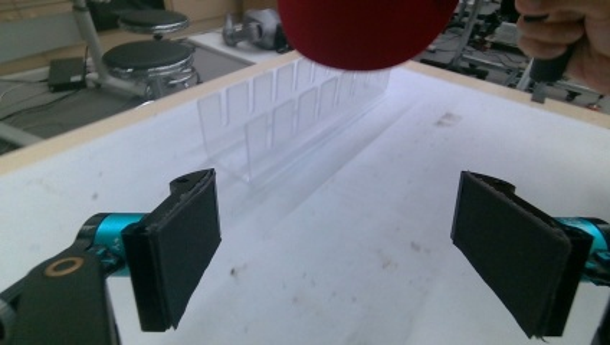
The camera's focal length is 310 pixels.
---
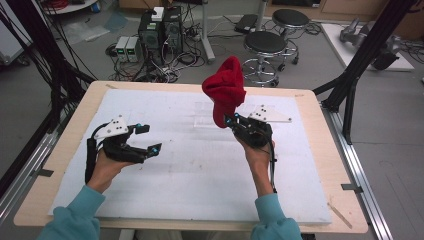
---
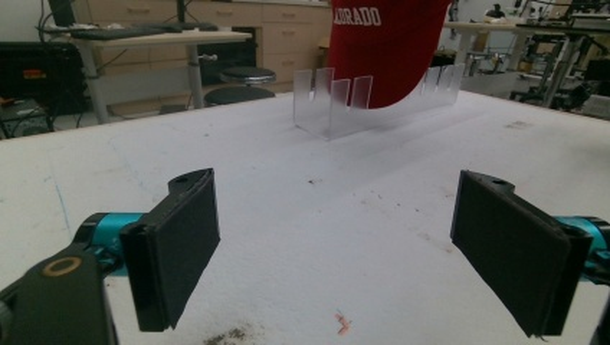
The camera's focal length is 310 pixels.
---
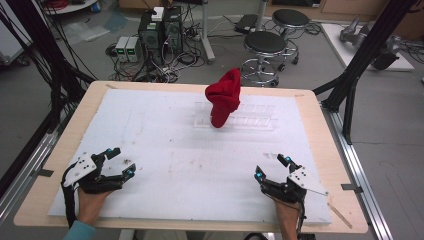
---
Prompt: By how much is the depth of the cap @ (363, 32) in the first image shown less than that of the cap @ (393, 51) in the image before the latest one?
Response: 11.9cm.

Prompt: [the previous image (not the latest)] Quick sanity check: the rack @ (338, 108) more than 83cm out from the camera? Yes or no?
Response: No.

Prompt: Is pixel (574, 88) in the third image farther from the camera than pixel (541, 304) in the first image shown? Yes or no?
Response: Yes.

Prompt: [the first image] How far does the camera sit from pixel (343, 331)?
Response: 20.1cm.

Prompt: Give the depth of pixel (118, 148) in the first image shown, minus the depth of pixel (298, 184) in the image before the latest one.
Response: 7.0cm.

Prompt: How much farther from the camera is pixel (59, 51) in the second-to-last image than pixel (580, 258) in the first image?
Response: 184.7cm.

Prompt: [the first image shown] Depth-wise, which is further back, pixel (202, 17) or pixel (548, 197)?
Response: Pixel (202, 17).

